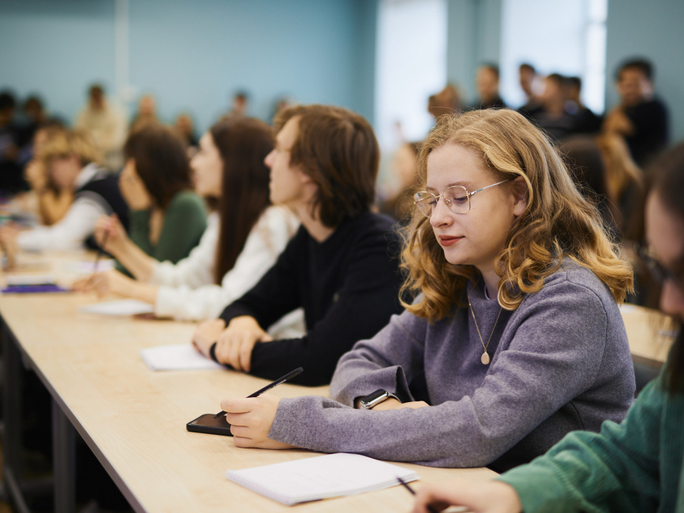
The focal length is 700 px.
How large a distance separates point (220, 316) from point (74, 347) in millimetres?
369

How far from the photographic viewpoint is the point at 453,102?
5663 mm

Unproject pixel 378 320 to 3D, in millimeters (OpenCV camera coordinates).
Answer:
(84, 144, 1586)

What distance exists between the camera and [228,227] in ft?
7.76

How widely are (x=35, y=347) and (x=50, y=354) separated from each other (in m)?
0.10

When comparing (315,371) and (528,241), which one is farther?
(315,371)

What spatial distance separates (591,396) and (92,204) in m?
3.11

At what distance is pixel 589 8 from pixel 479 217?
6405 millimetres

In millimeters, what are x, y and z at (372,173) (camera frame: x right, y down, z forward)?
(79, -217, 1812)

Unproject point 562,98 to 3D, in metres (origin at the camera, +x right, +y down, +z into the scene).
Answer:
(1.79, -1.28, 5.69)

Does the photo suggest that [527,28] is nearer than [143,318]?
No

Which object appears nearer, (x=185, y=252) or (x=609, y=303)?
(x=609, y=303)

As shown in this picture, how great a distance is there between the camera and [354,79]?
10924 mm

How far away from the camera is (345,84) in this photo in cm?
1091

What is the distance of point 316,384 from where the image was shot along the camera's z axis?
4.90 feet

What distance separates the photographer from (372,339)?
1.43 metres

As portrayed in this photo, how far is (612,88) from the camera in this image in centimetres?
616

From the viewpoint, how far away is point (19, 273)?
2.97 metres

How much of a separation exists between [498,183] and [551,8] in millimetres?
6678

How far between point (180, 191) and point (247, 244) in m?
0.82

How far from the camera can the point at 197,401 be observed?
133 centimetres

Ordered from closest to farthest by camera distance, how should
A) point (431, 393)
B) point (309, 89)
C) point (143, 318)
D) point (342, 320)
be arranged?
1. point (431, 393)
2. point (342, 320)
3. point (143, 318)
4. point (309, 89)

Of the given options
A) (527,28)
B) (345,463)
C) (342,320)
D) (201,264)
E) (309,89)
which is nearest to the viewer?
(345,463)
